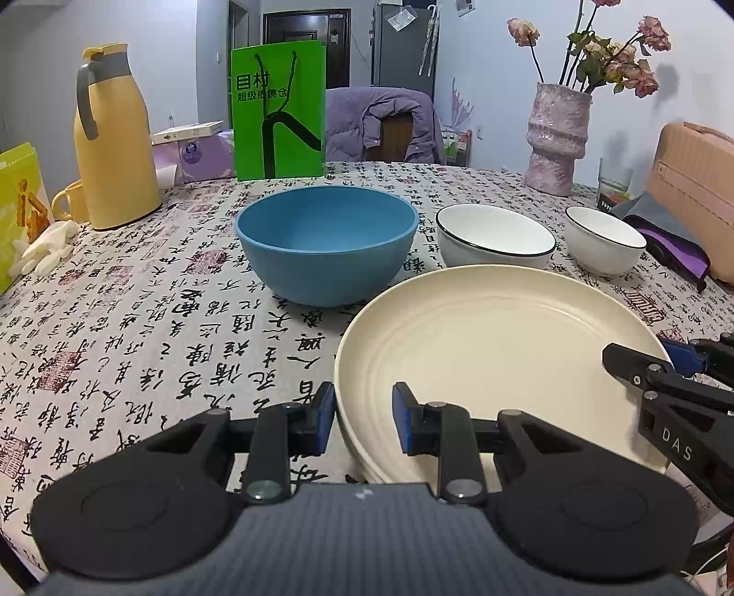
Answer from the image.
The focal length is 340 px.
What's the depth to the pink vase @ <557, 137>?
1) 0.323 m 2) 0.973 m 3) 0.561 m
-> 3) 0.561 m
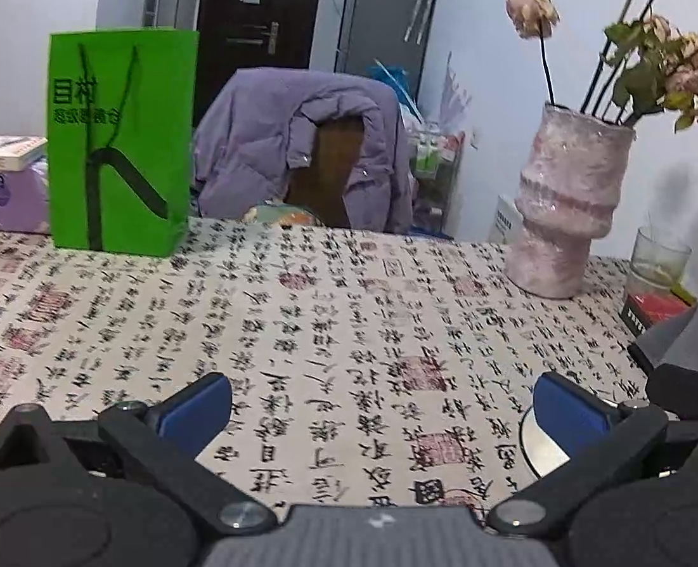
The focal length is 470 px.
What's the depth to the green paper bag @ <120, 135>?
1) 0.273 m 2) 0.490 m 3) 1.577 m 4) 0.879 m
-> 2) 0.490 m
